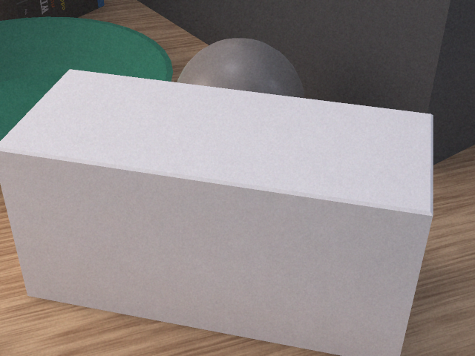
distance from camera to point (156, 258) (cm)? Digits only.
21.1
distance from camera to point (55, 99) (cm)? Digits only.
22.4
distance from camera to the box at (223, 209) (cm)? Digits only.
19.3
distance from camera to point (451, 85) (cm)? Digits only.
28.3
distance from camera to point (202, 99) (cm)? Digits only.
22.5
distance from camera to point (10, 127) (cm)? Digits only.
32.1
